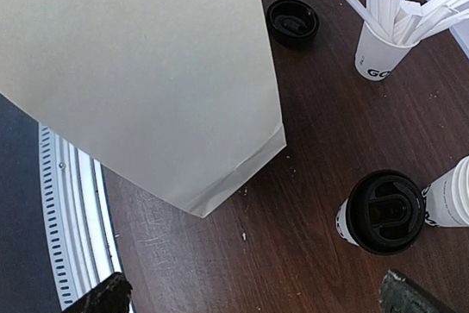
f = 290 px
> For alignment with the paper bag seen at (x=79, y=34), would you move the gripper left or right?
left
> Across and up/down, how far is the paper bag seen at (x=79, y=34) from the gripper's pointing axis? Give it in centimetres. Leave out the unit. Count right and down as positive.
[-7.9, -8.5]
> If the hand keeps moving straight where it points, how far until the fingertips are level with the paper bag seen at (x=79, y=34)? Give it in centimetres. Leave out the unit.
5.7
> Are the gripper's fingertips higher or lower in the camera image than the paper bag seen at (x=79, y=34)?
lower
